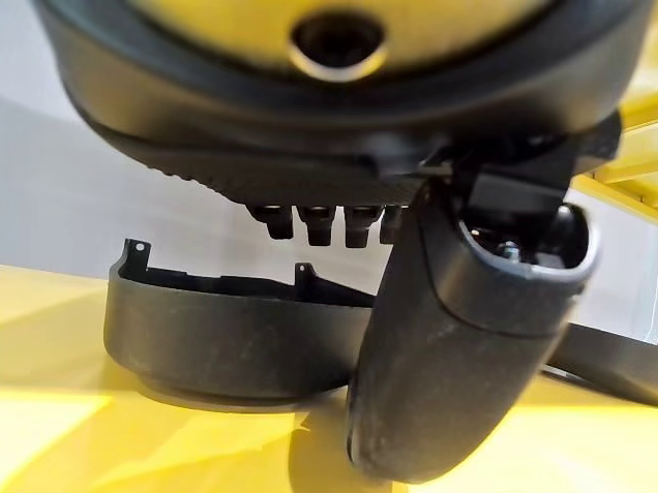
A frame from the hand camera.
How far away from the viewer does the surface at (158, 143) sit?
(A) 2.1 cm
(B) 1.2 cm
(C) 6.5 cm
(D) 3.7 cm
(C)
How far away from the viewer does the surface at (153, 163) sit?
(A) 12.0 cm
(B) 7.4 cm
(B)
How far away from the viewer does the surface at (390, 179) sit?
(A) 4.1 cm
(B) 6.9 cm
(B)
How far away from the viewer does the surface at (546, 127) sit?
(A) 8.9 cm
(B) 15.2 cm
(C) 3.0 cm
(D) 5.2 cm
(D)
How far away from the viewer does the surface at (380, 405) sit?
(A) 7.7 cm
(B) 5.1 cm
(A)
